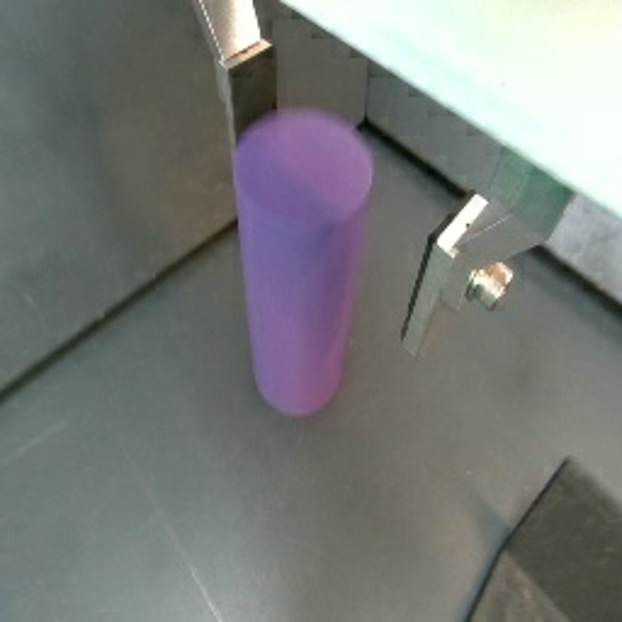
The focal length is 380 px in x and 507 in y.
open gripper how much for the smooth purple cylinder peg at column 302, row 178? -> 43 mm
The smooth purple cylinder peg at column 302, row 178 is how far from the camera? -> 130 mm
